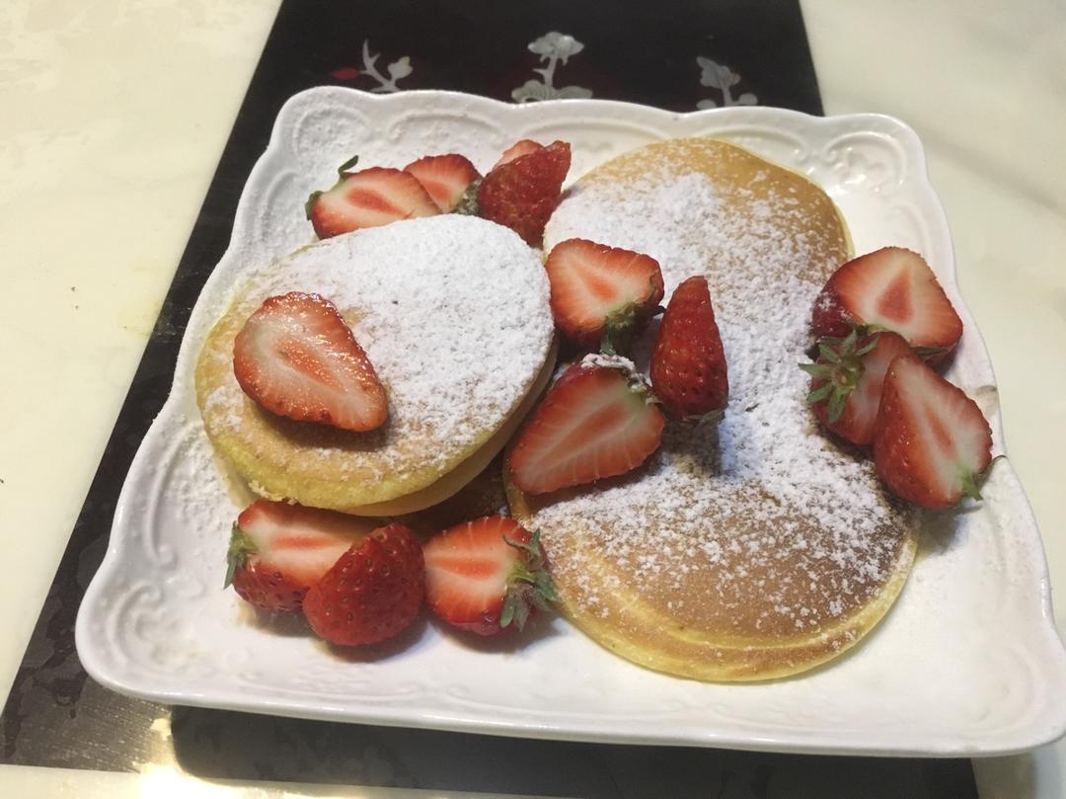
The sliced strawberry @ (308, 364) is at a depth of 256 millimeters.
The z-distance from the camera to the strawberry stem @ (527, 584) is 249 millimeters.
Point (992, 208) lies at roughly 391 millimeters from the camera.
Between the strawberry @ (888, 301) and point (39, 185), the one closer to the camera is the strawberry @ (888, 301).
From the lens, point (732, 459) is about 270 millimeters away.
